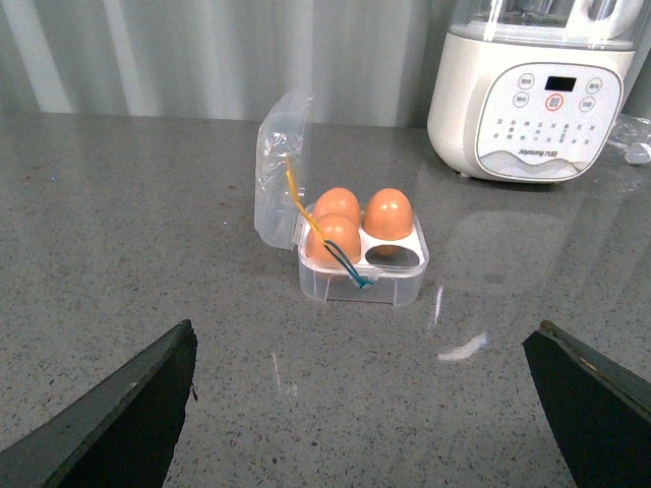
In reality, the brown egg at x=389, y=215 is 3.9 centimetres wide.
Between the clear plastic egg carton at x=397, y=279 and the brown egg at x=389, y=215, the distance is 5.4 centimetres.
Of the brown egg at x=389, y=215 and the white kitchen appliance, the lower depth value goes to the brown egg.
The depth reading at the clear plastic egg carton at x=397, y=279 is 29.3 centimetres.
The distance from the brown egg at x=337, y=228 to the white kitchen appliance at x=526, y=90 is 29.8 centimetres.
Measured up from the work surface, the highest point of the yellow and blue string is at 10.2 centimetres.
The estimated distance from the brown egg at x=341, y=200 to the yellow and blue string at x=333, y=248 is 6.0 centimetres.
